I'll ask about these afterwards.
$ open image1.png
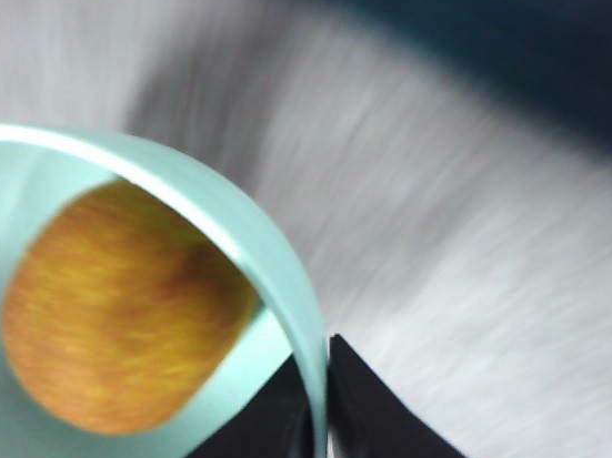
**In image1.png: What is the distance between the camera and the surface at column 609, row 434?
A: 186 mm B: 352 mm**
A

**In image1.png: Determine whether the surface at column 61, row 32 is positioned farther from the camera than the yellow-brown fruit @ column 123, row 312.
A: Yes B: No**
A

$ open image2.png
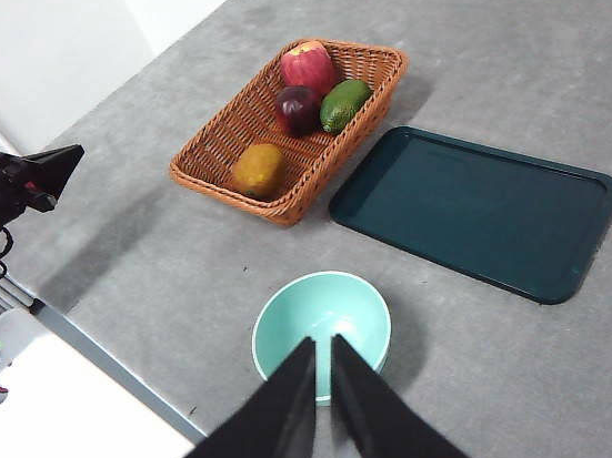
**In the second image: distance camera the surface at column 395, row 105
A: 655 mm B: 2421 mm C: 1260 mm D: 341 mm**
A

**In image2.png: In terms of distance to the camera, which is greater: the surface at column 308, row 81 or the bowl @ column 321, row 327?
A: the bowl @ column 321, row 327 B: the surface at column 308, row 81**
B

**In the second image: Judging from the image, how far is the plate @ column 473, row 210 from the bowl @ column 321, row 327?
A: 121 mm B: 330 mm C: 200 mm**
C

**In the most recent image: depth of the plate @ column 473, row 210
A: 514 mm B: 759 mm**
A

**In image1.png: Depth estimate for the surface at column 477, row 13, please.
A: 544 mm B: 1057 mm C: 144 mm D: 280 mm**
C

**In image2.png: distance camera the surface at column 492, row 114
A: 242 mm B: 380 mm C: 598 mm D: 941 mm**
C

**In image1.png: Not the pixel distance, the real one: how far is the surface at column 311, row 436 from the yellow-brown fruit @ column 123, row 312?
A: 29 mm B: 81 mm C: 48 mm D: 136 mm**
C

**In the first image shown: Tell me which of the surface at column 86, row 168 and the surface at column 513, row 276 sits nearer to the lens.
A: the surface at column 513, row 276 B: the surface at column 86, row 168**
B

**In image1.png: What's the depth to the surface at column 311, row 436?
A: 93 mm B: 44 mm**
A

